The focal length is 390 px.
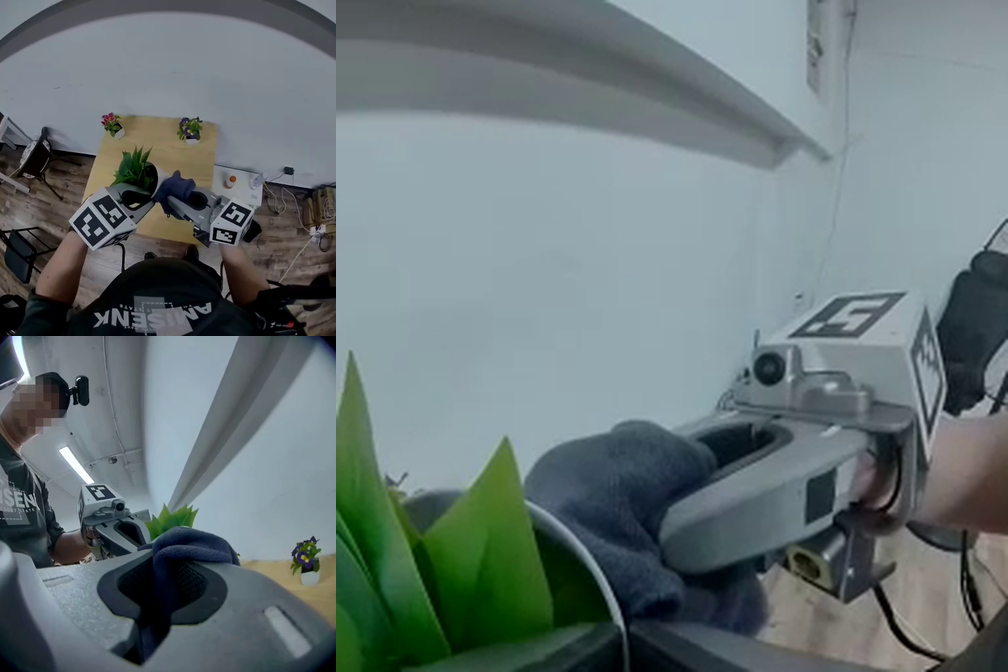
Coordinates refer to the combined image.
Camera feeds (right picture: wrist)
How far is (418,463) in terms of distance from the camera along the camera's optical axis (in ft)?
1.73

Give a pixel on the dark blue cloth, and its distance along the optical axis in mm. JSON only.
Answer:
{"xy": [614, 502], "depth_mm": 117}

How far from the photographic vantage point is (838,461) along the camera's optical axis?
14.5cm

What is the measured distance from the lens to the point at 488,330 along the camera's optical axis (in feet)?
2.06

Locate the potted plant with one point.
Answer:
(368, 550)

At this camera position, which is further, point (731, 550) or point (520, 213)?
point (520, 213)

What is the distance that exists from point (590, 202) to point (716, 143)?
618mm

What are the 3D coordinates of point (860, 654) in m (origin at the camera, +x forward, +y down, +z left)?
(0.923, 0.943, -0.629)

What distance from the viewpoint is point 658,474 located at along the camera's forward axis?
0.419 feet

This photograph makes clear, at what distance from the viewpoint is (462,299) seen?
1.882 ft

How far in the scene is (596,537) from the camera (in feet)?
0.36

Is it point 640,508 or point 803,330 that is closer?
point 640,508

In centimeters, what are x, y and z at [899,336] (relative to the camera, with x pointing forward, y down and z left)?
(16.5, -0.3, -9.9)

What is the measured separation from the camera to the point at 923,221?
199.2 cm

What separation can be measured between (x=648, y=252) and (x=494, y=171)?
1.591 feet

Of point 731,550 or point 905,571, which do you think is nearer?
point 731,550

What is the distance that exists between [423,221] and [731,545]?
1.878ft

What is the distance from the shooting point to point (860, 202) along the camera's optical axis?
2.11m

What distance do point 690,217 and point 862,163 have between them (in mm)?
1451
